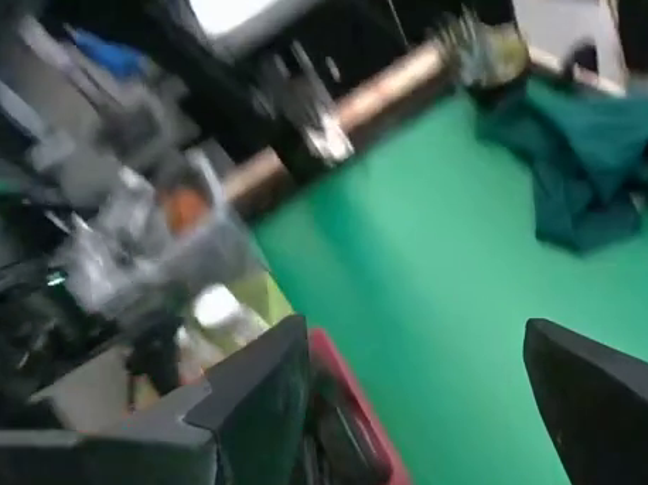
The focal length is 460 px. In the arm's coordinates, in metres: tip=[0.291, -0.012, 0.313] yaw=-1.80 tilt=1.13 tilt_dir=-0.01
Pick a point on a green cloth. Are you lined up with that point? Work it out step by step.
Green cloth: pixel (607, 147)
Spot straight below the gripper: below the image
Error right in the image ≈ 0.131 m
Error up in the image ≈ 0.333 m
Image right, in the arm's axes = (cos(yaw), sin(yaw)) = (cos(-1.80), sin(-1.80)) = (-0.227, -0.974)
Image up, in the arm's axes = (-sin(yaw), cos(yaw)) = (0.974, -0.227)
Move = error right × image right + error up × image up = 0.131 × (-0.227, -0.974) + 0.333 × (0.974, -0.227) = (0.295, -0.203) m
Target = tip + move = (0.291, -0.012) + (0.295, -0.203) = (0.586, -0.215) m
Length of the move = √(0.295² + (-0.203)²) = 0.358 m
Lined up (within 0.02 m)? 0.358 ≥ 0.02, so no
